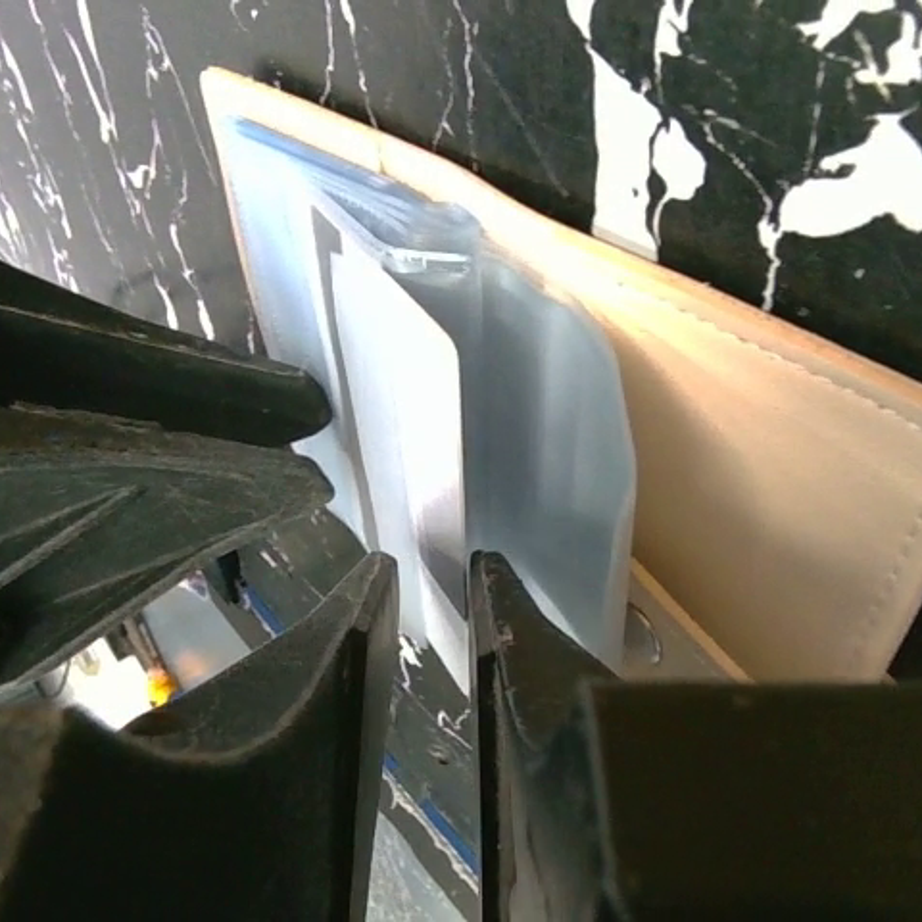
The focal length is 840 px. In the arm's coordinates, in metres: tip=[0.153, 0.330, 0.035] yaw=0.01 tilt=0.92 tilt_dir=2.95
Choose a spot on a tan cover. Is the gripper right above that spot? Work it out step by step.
Tan cover: pixel (790, 461)
Where the gripper would land: (443, 559)
Offset right in the picture ~ 0.049 m
Offset up in the picture ~ 0.048 m
Picture right, in the arm's axes = (cos(yaw), sin(yaw)) = (cos(0.01), sin(0.01)) = (1.000, 0.010)
Picture up, in the arm's axes = (-sin(yaw), cos(yaw)) = (-0.010, 1.000)
Move = offset right * picture right + offset up * picture up = 0.049 * (1.000, 0.010) + 0.048 * (-0.010, 1.000) = (0.049, 0.048) m
Goal = tip + move = (0.153, 0.330) + (0.049, 0.048) = (0.202, 0.378) m
Length of the move = sqrt(0.049**2 + 0.048**2) = 0.069 m
Lined up (within 0.02 m)? 0.069 >= 0.02, so no
